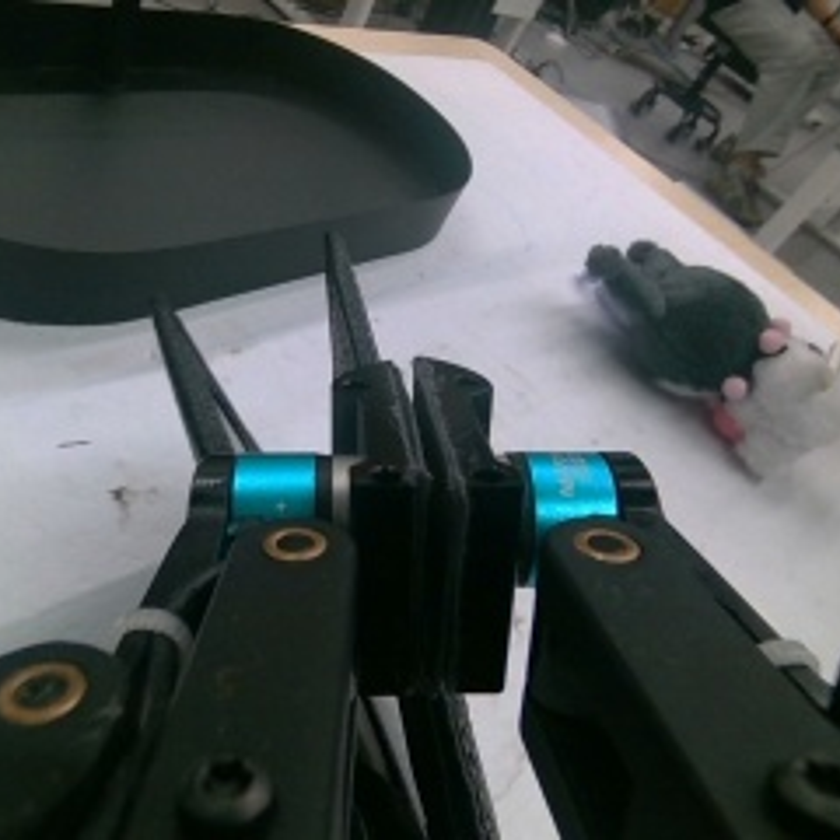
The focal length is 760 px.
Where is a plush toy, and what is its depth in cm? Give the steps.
Position in the image: (719, 355)
Opposite edges: (670, 391), (756, 299)
Span in the image = √((756 - 670)² + (391 - 299)²) = 126 px
Physical span ≈ 5.3 cm
Depth = focal length × physical span / span in the image = 760 × 5.3 / 126 = 32.0 cm
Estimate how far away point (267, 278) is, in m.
0.289
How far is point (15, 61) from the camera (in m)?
0.318
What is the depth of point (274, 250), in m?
0.278
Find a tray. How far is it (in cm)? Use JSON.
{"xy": [64, 162], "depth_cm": 29.9}
